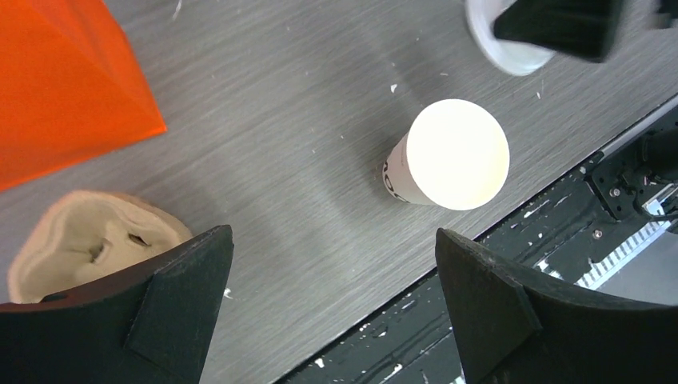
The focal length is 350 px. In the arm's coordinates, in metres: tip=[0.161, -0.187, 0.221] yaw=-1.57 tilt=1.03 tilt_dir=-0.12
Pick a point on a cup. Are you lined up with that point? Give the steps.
Cup: at (445, 166)
Spot straight below the gripper: (298, 241)
Gap right in the image ~ 0.105 m
Gap up in the image ~ 0.056 m
Image right, in the arm's axes = (cos(yaw), sin(yaw)) = (cos(-1.57), sin(-1.57)) = (0.001, -1.000)
Image up, in the arm's axes = (-sin(yaw), cos(yaw)) = (1.000, 0.001)
Move = gap right * image right + gap up * image up = 0.105 * (0.001, -1.000) + 0.056 * (1.000, 0.001) = (0.056, -0.105) m
New position = tip + move = (0.161, -0.187) + (0.056, -0.105) = (0.217, -0.292) m
Length of the move = sqrt(0.056**2 + (-0.105)**2) = 0.119 m
Lined up (within 0.02 m)? 0.119 >= 0.02, so no
